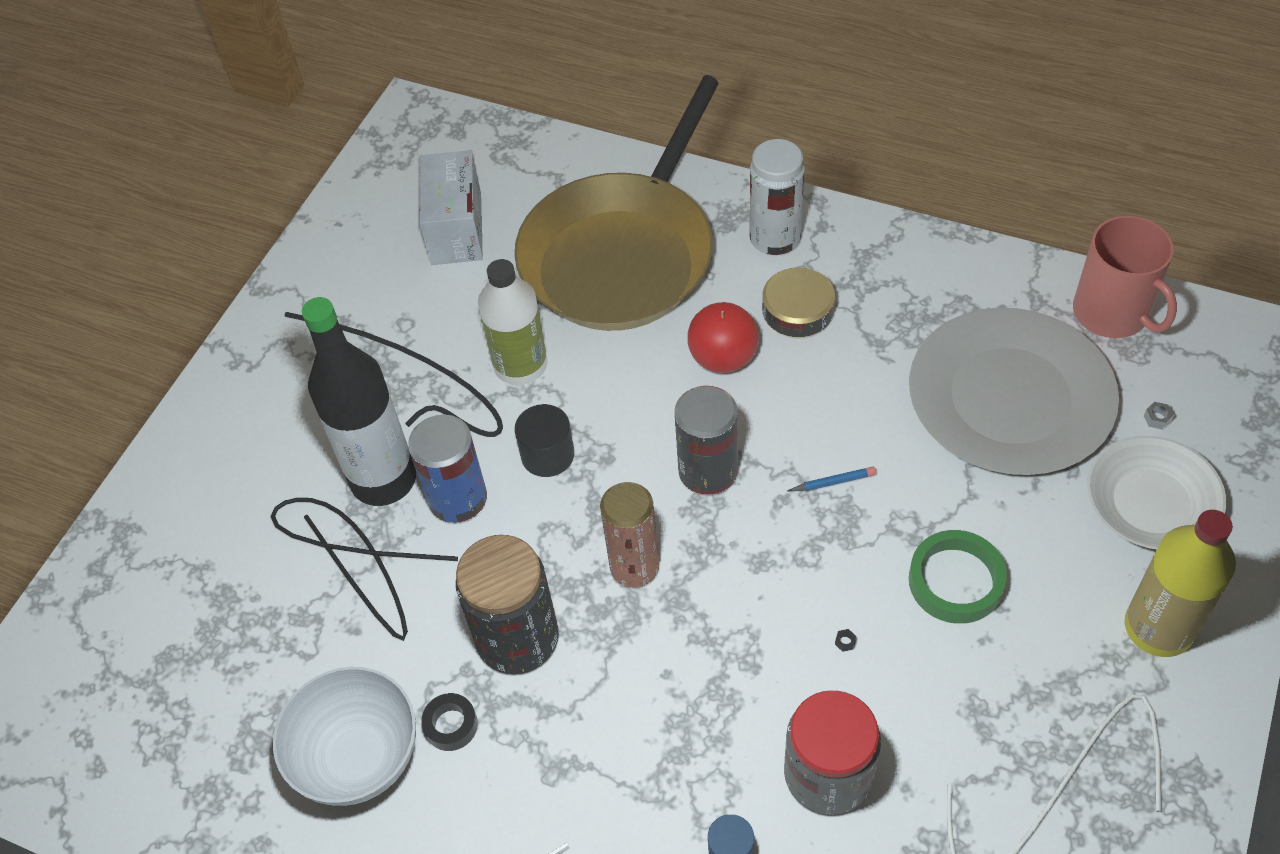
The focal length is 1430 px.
is the bottle at (x=357, y=412) closer than 10 ft to the camera
Format: JSON
Answer:
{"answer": true}
How far from the camera would you say the jar at (x=831, y=752) is in feet? Format: JSON
Answer:
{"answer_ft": 4.2}
How much further from the lens than the pen at (x=835, y=479) is the spot at (x=138, y=358) in feet? Format: JSON
Answer:
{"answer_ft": 3.1}
How far does the spot at (x=365, y=851) sit from the bottle at (x=357, y=412) in feet? Format: JSON
Answer:
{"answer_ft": 1.4}
Between the box at (x=450, y=207) and the spot at (x=1081, y=853), which is at greater depth? Format: JSON
Answer:
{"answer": "box at (x=450, y=207)"}
Is the spot at (x=365, y=851) in front of the spot at (x=729, y=83), as seen from the camera? Format: JSON
Answer:
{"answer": true}
Of the spot at (x=463, y=227) and the spot at (x=434, y=740), which sits deeper in the scene? Format: JSON
Answer:
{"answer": "spot at (x=463, y=227)"}
